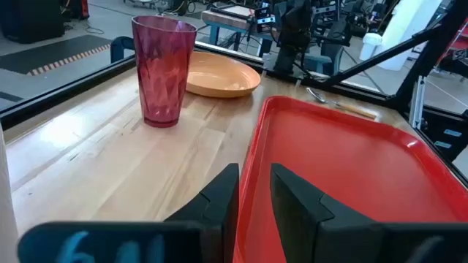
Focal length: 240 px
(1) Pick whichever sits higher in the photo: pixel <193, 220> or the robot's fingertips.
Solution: In the photo, the robot's fingertips appear higher than pixel <193, 220>.
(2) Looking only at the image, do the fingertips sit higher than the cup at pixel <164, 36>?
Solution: No.
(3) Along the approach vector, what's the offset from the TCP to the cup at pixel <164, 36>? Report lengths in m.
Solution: Approx. 0.239m.
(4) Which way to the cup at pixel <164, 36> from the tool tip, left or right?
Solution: Left, that's it.
